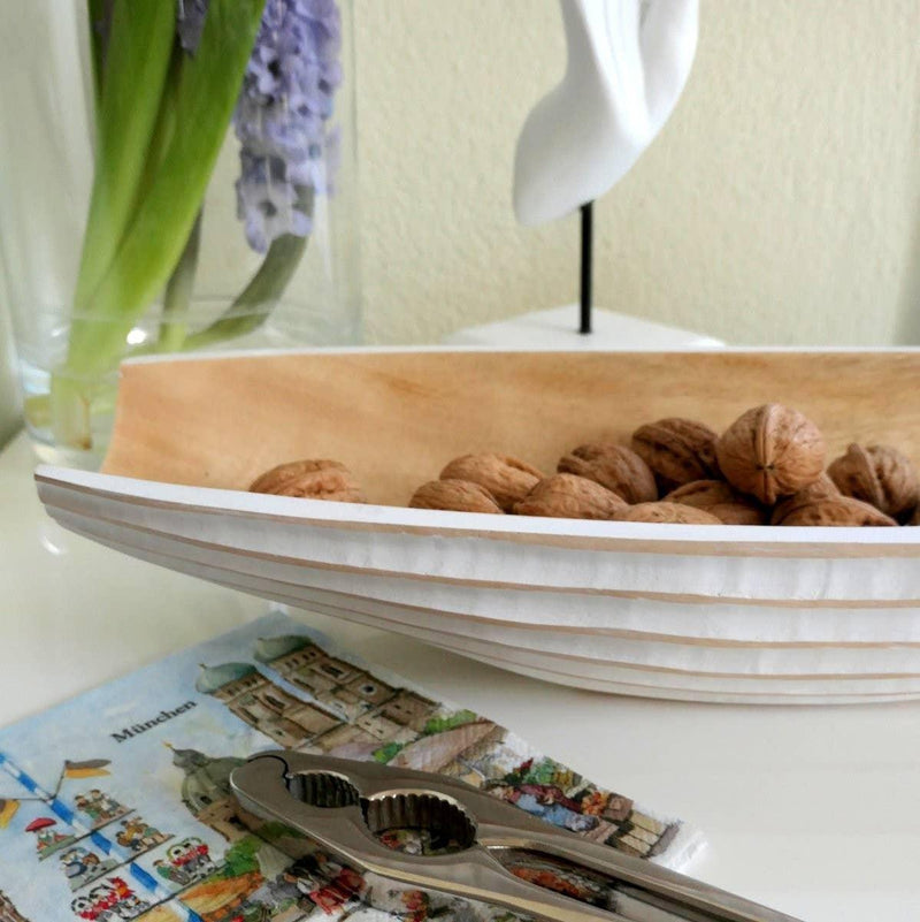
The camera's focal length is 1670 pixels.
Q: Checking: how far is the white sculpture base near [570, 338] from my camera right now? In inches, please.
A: Approx. 31 in.
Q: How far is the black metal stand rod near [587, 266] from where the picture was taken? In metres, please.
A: Approx. 0.78 m.
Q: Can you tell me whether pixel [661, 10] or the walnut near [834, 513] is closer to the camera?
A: The walnut near [834, 513].
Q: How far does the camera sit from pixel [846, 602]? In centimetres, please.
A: Approx. 49 cm.
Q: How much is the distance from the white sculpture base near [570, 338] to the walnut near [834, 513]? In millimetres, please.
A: Approx. 271 mm.
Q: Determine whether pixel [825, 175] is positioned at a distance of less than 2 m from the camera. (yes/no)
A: Yes.
